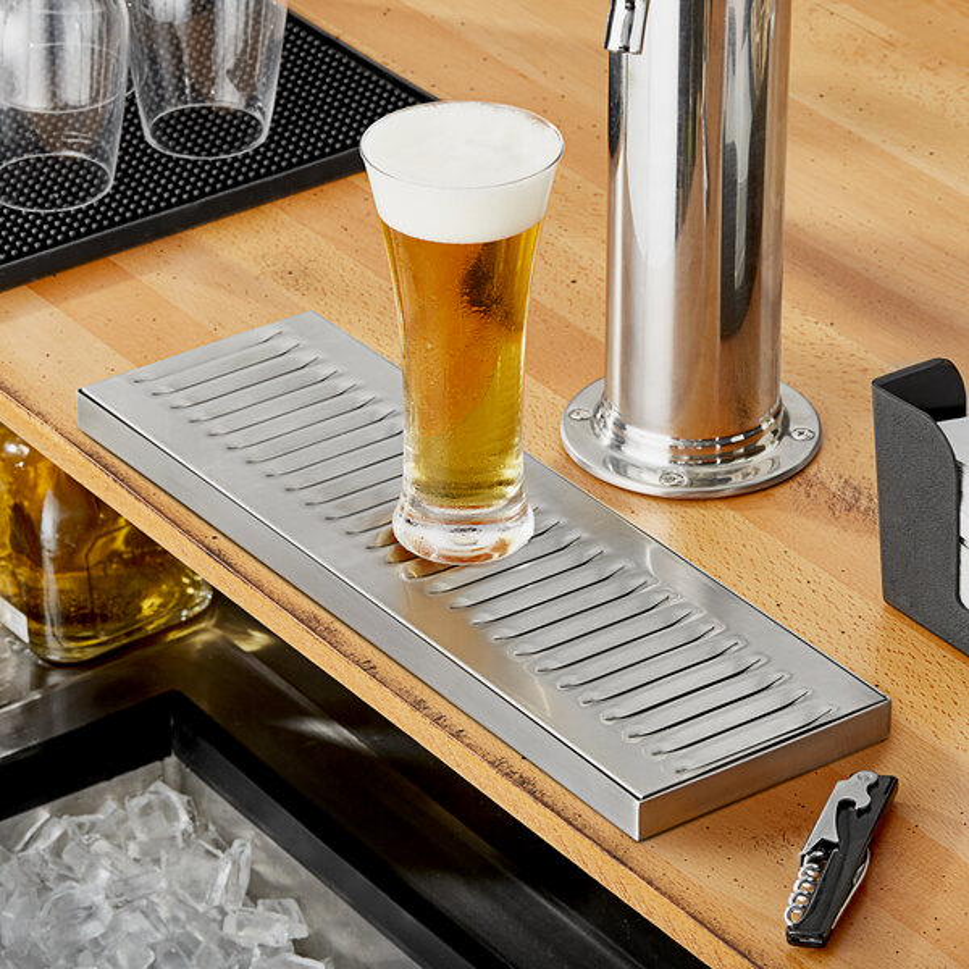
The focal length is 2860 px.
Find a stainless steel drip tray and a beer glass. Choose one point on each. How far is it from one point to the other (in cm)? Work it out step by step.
Stainless steel drip tray: at (511, 624), depth ≈ 113.0 cm
Beer glass: at (461, 312), depth ≈ 109.8 cm
Gap in the image plane ≈ 12.3 cm
Depth gap = 113.0 − 109.8 = 3.2 cm
Straight-line distance = √(gap in the image plane² + depth gap²) = √(12.3² + 3.2²) = 12.7 cm
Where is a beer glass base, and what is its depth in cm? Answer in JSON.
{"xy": [464, 532], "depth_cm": 116.2}
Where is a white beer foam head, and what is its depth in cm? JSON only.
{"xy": [461, 170], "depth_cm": 108.9}
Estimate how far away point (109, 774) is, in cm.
159.0
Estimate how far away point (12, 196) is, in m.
1.45
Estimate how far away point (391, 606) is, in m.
1.14
